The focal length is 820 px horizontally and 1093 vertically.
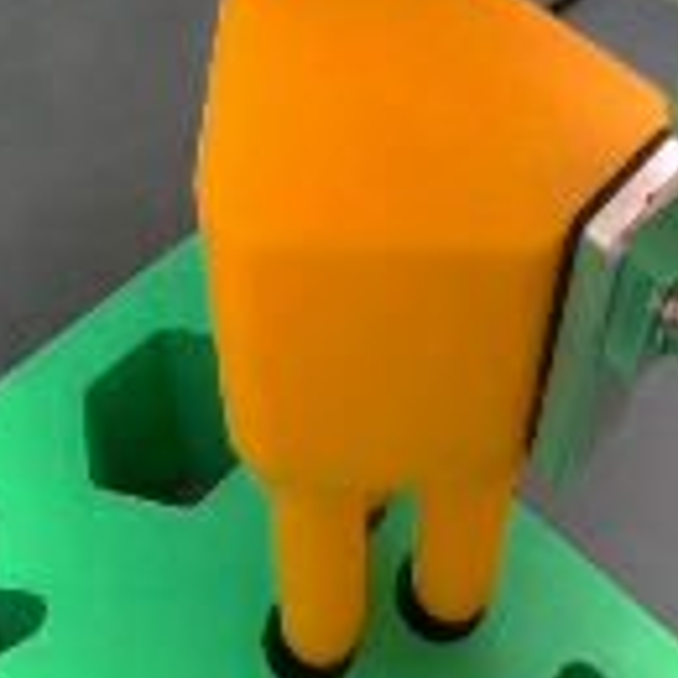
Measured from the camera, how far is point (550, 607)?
186 millimetres

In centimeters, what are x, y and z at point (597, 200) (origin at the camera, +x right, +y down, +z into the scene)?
(3.5, -1.4, 11.2)

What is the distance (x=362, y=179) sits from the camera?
0.110 meters

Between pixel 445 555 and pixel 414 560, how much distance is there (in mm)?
12

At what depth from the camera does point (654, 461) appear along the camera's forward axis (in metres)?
0.274

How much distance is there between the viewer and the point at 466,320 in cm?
11.0

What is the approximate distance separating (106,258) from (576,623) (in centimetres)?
20.3

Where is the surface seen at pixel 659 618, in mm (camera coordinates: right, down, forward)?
(97, 63, 239)

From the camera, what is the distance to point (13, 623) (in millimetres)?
200

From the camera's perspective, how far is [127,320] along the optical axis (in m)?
0.246

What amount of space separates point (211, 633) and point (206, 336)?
77 millimetres

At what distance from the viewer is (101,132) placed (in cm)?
31.5

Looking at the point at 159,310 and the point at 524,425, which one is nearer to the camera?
the point at 524,425

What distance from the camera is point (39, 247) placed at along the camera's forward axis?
0.299 meters

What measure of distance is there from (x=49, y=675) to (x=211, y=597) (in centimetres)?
3.8

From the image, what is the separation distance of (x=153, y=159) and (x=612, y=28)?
0.260 metres

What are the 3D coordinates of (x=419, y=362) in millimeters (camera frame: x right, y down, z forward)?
(11, 3, 115)

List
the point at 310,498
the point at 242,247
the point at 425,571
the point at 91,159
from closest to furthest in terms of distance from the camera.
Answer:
the point at 242,247, the point at 310,498, the point at 425,571, the point at 91,159

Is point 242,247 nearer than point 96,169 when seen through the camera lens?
Yes

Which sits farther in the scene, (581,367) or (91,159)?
(91,159)

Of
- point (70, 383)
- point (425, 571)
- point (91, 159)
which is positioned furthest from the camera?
point (91, 159)

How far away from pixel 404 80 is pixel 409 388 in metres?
0.034

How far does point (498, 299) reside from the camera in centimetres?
10.8
